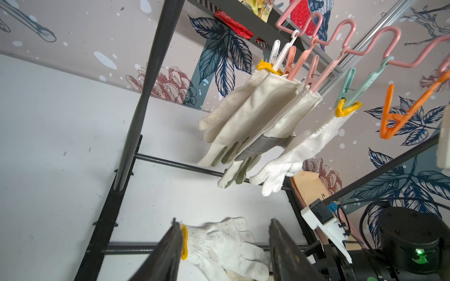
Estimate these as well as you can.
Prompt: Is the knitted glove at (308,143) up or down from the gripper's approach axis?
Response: Down.

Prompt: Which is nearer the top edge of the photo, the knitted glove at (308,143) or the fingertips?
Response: The knitted glove at (308,143).

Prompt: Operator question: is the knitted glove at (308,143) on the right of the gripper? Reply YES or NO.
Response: YES.

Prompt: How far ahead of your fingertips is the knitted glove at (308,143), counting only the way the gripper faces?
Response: 16 centimeters forward.

